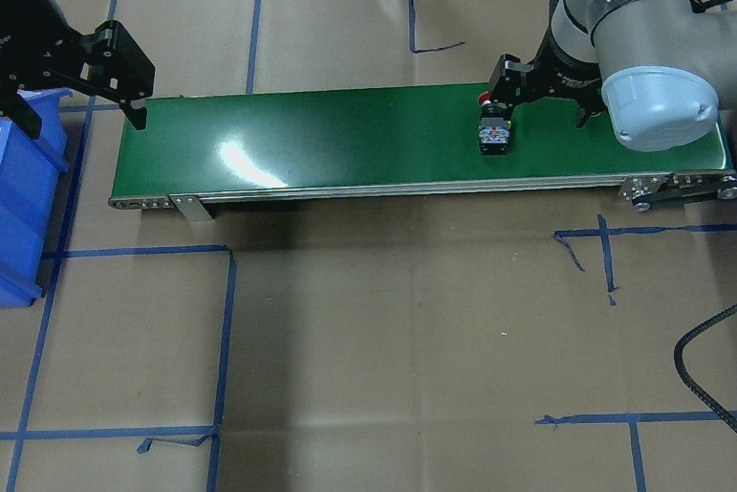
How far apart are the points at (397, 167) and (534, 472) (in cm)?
40.4
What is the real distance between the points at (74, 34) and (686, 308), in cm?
72.1
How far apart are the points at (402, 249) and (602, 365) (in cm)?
28.8
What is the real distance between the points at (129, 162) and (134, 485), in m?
0.405
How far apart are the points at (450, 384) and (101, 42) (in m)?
0.526
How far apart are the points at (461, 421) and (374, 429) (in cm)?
10.3
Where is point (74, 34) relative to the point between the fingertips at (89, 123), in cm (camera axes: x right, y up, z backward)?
3.0, 4.8, 8.9
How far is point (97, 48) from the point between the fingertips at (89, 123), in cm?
10.7
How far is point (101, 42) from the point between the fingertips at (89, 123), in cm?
11.8
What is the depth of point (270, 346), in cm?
83.6
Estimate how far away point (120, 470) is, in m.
0.781
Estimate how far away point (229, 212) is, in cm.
91.4
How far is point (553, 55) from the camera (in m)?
0.642
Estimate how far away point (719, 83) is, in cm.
48.9
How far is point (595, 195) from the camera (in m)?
0.897
